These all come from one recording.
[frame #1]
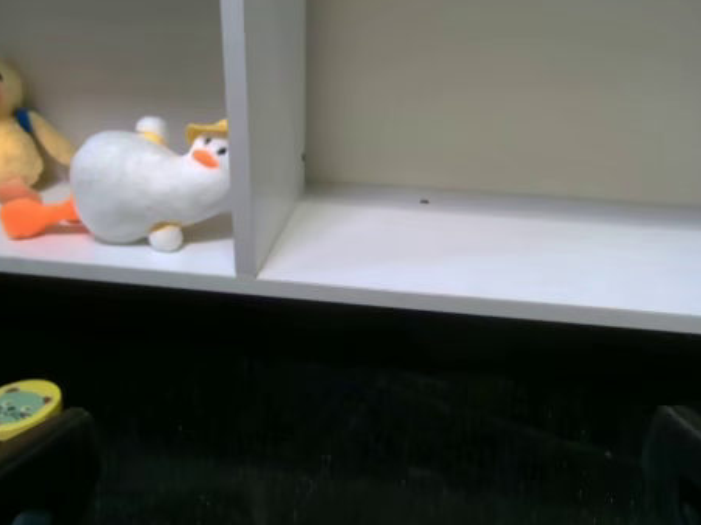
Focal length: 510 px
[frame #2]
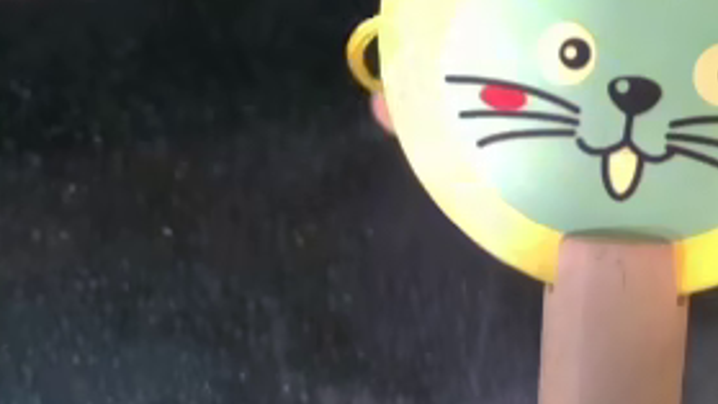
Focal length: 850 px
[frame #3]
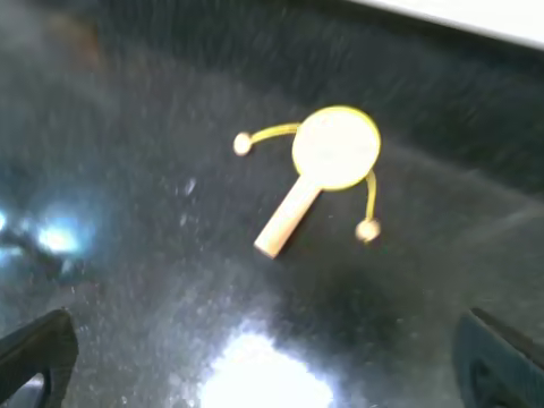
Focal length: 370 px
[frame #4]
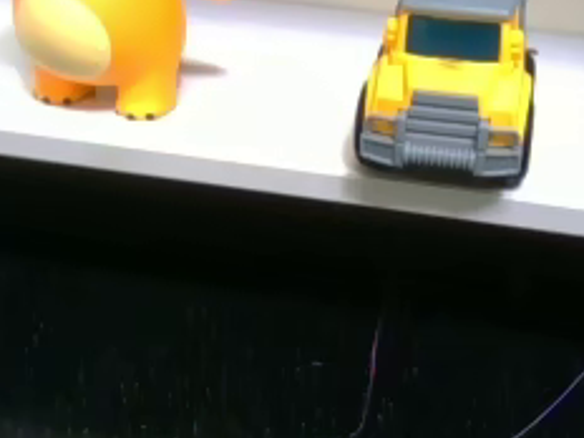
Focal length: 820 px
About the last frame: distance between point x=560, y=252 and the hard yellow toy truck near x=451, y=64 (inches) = 7.3
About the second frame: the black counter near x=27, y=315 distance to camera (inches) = 10.5
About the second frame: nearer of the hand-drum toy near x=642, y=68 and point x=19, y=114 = hand-drum toy near x=642, y=68
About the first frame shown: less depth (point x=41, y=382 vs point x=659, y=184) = point x=41, y=382
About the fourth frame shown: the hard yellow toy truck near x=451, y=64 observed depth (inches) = 10.9
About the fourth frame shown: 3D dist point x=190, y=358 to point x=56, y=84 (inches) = 5.0
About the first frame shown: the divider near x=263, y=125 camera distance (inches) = 12.1
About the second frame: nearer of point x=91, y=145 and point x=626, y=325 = point x=626, y=325
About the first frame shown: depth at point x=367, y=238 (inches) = 15.1
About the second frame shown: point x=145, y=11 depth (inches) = 10.4
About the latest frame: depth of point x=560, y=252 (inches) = 16.6
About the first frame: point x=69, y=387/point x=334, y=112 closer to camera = point x=69, y=387
